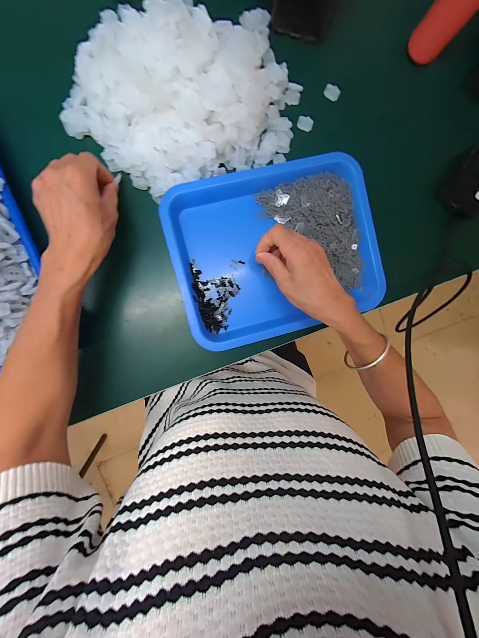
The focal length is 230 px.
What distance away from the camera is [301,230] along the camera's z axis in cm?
33.3

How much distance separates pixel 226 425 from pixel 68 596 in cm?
14.8

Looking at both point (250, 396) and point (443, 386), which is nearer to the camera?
point (250, 396)

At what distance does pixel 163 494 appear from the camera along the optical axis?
0.619 ft

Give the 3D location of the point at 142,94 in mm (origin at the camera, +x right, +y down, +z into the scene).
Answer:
(-108, -249, 254)

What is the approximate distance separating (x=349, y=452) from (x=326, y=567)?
0.309ft

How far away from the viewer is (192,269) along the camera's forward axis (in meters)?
0.33

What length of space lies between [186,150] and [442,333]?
55.73 inches

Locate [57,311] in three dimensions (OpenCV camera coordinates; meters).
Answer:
(-0.188, -0.008, 0.237)

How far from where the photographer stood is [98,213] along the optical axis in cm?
24.5

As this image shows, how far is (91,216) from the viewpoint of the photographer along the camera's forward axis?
0.24 meters

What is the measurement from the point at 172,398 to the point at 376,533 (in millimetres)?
312

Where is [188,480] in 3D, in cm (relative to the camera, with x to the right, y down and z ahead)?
(-4.3, 13.7, 19.3)

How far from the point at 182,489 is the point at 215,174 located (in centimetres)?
36.1

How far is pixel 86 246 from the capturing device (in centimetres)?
24.1

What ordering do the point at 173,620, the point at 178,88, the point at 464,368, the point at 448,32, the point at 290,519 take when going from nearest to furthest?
the point at 173,620
the point at 290,519
the point at 178,88
the point at 448,32
the point at 464,368

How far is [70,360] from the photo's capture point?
26.3 cm

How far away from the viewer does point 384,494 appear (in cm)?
19.5

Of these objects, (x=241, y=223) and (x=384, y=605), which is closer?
(x=384, y=605)

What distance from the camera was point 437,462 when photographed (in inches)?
9.37

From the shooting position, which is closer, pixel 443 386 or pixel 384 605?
pixel 384 605

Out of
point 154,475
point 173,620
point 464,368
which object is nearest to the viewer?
point 173,620

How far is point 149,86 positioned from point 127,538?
1.402 ft
